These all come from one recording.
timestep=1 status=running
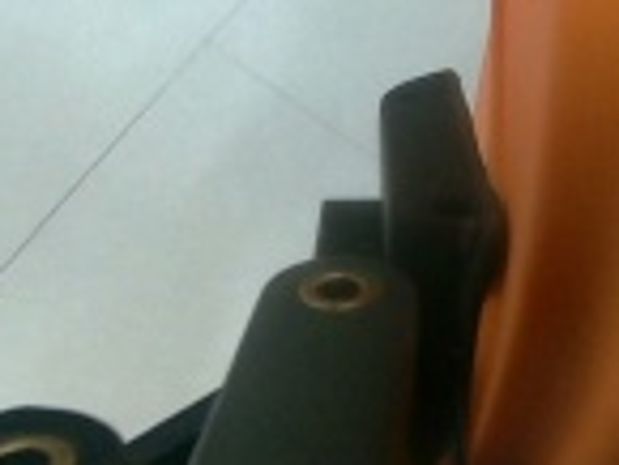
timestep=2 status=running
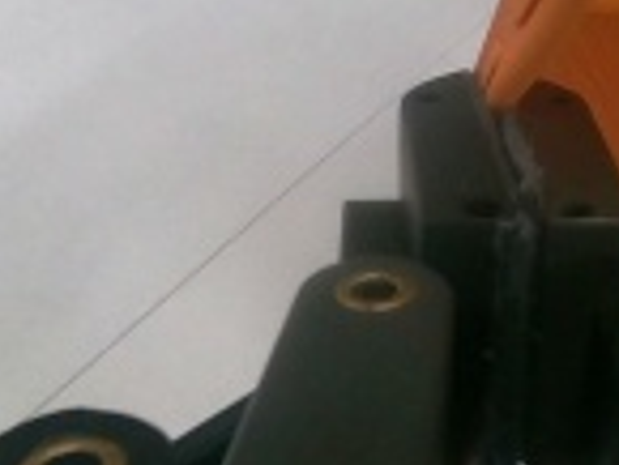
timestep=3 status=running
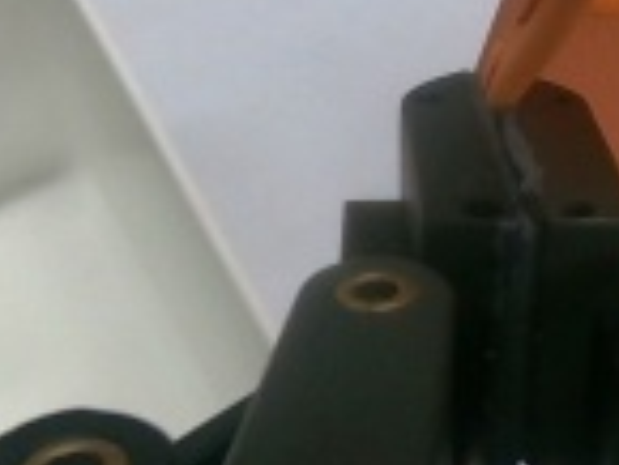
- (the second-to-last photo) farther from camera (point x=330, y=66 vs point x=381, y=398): point x=330, y=66
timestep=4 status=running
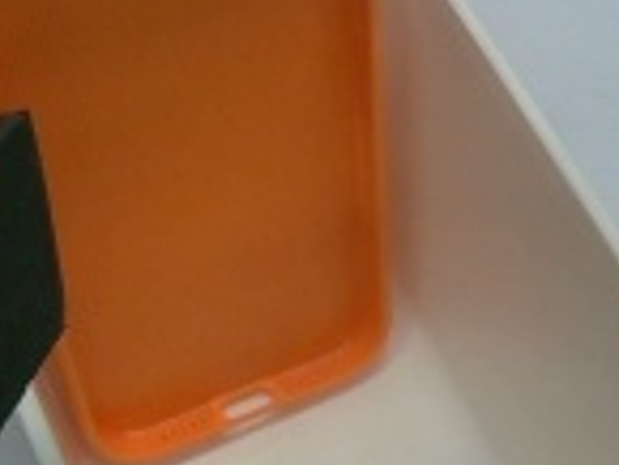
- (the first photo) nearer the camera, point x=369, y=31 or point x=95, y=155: point x=95, y=155
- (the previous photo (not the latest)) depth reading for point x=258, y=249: 12.6 inches
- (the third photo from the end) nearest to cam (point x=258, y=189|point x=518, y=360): point x=518, y=360
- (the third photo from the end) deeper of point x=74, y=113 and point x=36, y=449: point x=74, y=113
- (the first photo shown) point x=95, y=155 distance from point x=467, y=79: 5.6 inches
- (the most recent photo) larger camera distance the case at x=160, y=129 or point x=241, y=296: point x=241, y=296
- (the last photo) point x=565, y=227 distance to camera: 6.3 inches
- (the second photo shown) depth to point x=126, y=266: 9.6 inches
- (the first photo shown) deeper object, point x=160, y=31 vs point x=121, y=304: point x=160, y=31
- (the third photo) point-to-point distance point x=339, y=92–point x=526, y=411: 10.6 inches
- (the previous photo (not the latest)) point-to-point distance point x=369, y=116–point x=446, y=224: 10.3 inches
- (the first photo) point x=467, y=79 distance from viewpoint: 13.1 inches
